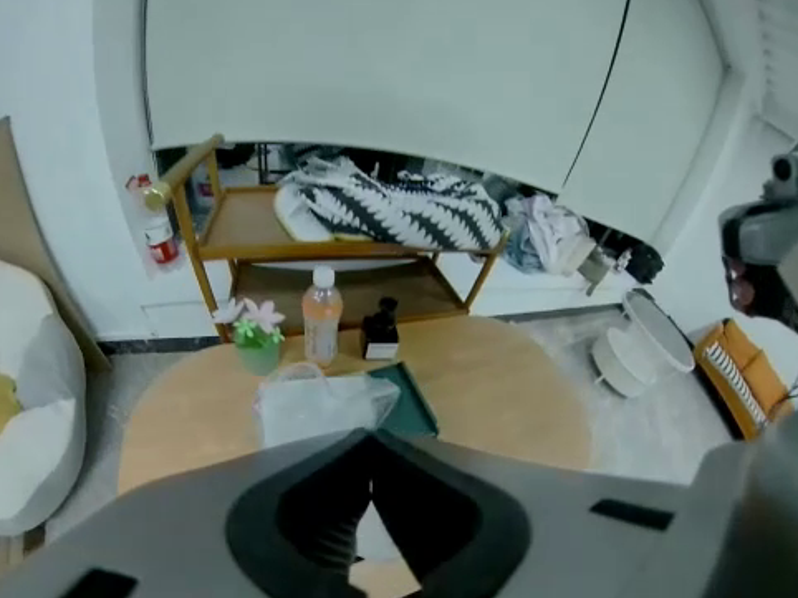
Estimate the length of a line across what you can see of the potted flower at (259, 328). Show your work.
Physical span ≈ 9.3 cm
Opposite edges: (235, 346), (280, 314)
Apparent span = √((280 - 235)² + (346 - 314)²) = 55 px
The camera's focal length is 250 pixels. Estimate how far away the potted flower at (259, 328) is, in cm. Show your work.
Distance from the camera = focal length × physical span / apparent span = 250 × 9.3 / 55 = 42.3 cm
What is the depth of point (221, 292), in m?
0.771
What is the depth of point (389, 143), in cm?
75.8
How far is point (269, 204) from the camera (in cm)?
54.1
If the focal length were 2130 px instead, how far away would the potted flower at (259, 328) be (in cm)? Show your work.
Distance from the camera = focal length × physical span / apparent span = 2130 × 9.3 / 55 = 360.2 cm
